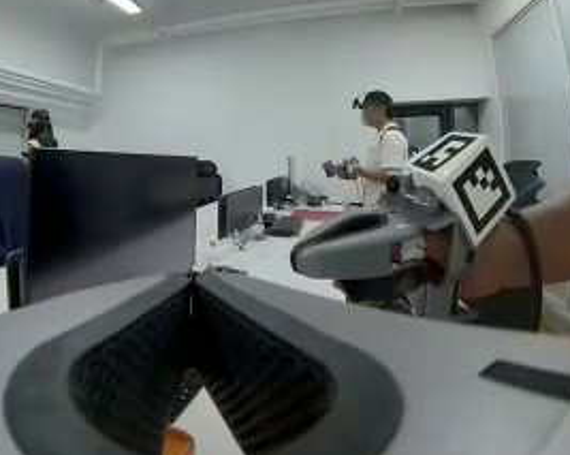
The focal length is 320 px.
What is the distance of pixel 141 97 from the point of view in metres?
3.692

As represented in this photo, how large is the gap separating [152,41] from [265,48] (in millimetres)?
1599

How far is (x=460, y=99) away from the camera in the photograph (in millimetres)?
3383

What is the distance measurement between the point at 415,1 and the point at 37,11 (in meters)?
4.555

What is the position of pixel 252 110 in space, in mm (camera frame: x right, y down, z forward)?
(-332, -1337, 3588)

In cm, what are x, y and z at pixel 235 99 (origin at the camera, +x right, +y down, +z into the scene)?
(-53.5, -148.3, 357.9)

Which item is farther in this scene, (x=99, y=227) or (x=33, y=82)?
(x=33, y=82)

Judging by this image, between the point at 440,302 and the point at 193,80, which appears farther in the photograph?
the point at 193,80

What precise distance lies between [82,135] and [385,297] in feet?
15.763

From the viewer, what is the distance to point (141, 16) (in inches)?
135.37

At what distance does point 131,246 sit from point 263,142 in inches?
125.03

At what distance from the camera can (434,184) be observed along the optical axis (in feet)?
0.899

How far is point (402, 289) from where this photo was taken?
32.1cm

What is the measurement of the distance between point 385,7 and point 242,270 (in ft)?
10.593

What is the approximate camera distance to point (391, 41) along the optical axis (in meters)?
3.277

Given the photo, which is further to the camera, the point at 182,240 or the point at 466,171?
the point at 182,240

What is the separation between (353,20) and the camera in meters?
3.246

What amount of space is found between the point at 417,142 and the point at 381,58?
1.059 metres

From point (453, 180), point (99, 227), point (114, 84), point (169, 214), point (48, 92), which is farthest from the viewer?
point (114, 84)

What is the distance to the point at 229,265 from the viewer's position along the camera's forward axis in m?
1.422

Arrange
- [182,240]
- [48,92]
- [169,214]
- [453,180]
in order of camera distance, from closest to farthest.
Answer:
[453,180]
[169,214]
[182,240]
[48,92]

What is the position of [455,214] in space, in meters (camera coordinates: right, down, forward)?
(0.136, -0.004, 0.265)

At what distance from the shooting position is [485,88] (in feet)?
10.870
